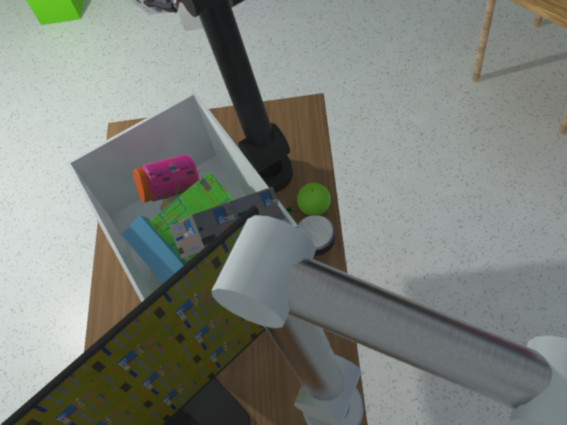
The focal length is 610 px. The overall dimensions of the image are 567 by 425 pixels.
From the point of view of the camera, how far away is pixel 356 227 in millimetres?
2107

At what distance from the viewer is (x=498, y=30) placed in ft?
8.14

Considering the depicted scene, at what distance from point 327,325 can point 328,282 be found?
44 millimetres

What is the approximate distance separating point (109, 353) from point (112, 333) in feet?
0.12

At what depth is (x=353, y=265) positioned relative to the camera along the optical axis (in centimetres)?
203.5

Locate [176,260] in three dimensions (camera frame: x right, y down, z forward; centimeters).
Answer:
(-20.0, 9.0, 114.3)

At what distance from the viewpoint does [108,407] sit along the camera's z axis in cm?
86.4

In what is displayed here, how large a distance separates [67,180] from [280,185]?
1308 mm

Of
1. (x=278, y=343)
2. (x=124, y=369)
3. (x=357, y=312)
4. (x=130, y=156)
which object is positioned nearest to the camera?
(x=357, y=312)

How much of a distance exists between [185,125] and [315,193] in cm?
32.1

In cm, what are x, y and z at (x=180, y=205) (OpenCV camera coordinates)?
(-20.0, -1.3, 118.0)

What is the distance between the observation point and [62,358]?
199.8 centimetres

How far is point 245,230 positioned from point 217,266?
8.07 inches

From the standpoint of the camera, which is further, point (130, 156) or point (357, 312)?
point (130, 156)

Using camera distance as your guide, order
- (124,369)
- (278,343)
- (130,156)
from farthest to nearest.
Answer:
(130,156) > (124,369) > (278,343)

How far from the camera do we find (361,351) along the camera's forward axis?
188.5 centimetres

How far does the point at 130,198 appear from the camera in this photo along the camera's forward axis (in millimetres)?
1404

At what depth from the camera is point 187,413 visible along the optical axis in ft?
3.76

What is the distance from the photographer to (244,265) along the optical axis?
61.6cm

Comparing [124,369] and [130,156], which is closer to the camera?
[124,369]

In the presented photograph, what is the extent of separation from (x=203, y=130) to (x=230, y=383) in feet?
1.82

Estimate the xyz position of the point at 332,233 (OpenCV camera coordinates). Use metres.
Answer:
(0.103, 0.043, 1.278)

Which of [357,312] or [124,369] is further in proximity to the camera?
[124,369]
